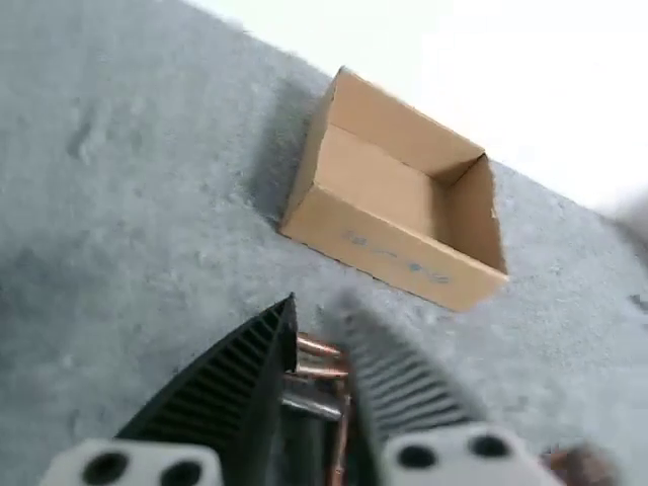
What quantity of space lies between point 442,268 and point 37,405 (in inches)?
8.97

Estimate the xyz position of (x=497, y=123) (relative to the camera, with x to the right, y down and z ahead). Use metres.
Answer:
(0.182, -0.126, 0.480)

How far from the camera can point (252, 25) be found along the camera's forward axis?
1.355ft

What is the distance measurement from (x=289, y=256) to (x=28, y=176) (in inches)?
5.77

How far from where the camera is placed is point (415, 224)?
1.180 feet

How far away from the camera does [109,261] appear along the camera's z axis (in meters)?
0.233

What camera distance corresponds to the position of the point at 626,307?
431mm

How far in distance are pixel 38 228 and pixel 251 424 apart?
0.192m

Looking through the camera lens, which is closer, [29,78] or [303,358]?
[303,358]

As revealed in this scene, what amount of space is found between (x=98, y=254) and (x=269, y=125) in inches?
6.68

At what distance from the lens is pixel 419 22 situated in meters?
0.406

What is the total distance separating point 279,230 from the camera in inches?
11.61

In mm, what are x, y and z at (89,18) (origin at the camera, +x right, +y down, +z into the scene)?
(-166, -160, 325)

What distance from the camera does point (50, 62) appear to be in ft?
0.941

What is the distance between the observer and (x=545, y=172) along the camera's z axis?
524mm

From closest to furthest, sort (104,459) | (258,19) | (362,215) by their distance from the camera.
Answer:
(104,459), (362,215), (258,19)

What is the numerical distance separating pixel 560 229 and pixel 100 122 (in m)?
0.422

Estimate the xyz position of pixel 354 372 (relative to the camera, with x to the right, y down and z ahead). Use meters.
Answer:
(0.006, 0.027, 0.094)

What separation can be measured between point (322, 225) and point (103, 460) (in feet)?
0.712

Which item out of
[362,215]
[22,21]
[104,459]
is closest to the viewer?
[104,459]

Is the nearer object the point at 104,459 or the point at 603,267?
the point at 104,459

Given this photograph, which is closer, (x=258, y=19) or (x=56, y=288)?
(x=56, y=288)

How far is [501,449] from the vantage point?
0.070 meters
